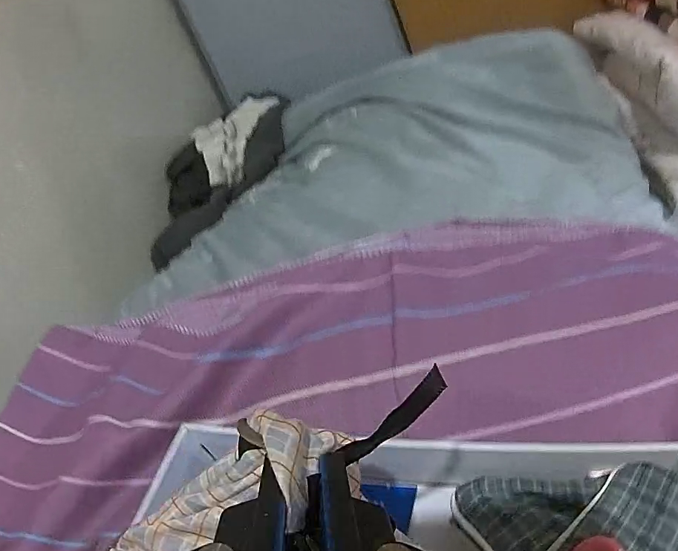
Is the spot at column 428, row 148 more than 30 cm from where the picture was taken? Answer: Yes
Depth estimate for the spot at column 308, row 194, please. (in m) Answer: Depth: 0.531 m.
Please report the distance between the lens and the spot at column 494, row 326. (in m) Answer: Its depth is about 0.248 m.
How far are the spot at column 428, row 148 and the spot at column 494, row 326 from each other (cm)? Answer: Just about 35.1 cm.
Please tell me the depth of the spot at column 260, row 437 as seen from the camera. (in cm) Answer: About 13.4 cm.
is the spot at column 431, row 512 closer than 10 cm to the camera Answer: No
